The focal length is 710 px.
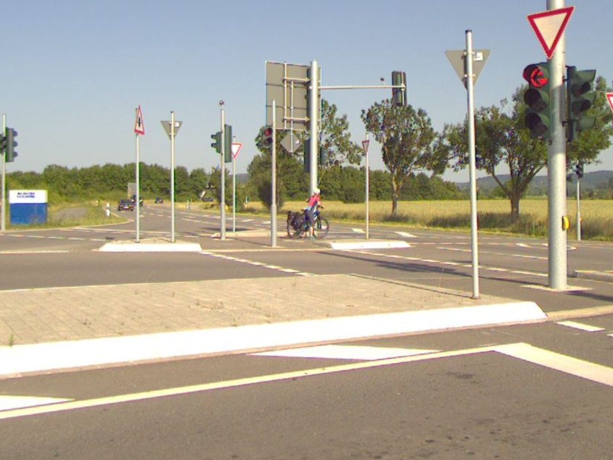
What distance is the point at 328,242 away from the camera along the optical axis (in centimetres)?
2003

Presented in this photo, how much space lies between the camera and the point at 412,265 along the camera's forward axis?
13.8 meters

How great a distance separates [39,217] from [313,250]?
14549 millimetres

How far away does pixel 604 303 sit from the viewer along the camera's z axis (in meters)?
9.26

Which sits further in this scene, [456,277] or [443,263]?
[443,263]

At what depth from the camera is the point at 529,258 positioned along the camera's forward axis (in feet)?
51.1

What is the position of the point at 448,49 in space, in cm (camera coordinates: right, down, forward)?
(179, -219, 888)

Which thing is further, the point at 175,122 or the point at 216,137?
the point at 216,137

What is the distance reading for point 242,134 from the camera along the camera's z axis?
24655 millimetres

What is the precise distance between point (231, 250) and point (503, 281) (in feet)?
23.9

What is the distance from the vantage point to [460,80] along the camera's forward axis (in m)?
8.93

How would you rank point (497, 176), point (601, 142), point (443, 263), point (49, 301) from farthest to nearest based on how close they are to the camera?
1. point (497, 176)
2. point (601, 142)
3. point (443, 263)
4. point (49, 301)

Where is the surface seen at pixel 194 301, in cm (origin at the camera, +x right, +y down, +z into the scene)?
(-124, 75, 788)

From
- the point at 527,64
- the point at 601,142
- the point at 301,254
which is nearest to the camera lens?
the point at 527,64

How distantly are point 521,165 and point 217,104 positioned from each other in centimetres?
2867

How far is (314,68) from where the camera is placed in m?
25.2

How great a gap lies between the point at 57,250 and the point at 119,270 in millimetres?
3671

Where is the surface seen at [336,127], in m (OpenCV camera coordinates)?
(2.91, -9.80, 70.24)

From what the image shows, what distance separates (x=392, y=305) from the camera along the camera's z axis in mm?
7758

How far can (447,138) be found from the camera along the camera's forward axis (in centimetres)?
4985

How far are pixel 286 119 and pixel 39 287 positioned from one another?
17.1m

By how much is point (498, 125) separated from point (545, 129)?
124 feet

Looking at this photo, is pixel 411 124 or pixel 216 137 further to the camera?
pixel 411 124
